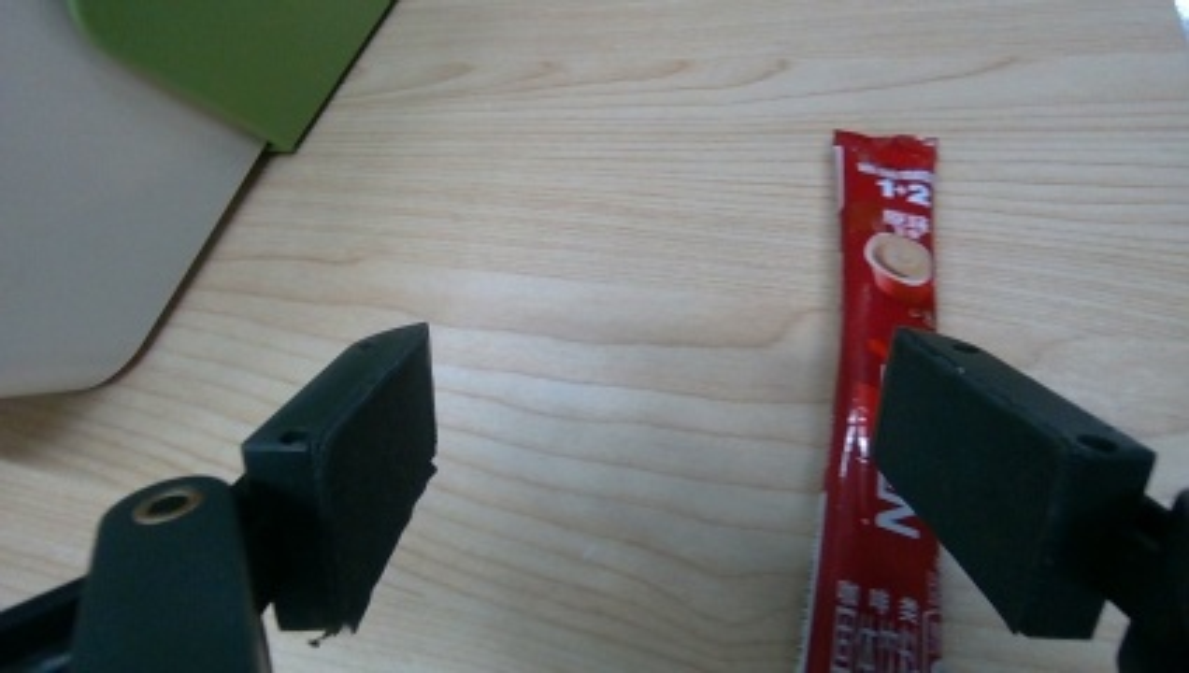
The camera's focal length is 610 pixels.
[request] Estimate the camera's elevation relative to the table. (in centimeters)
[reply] The camera is at 13.1 cm.
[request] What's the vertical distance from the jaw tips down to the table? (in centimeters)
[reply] The drop is 3.1 cm.
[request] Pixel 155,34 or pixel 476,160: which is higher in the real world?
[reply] Pixel 155,34 is higher.
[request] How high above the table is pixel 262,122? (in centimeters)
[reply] It's 1.8 cm up.
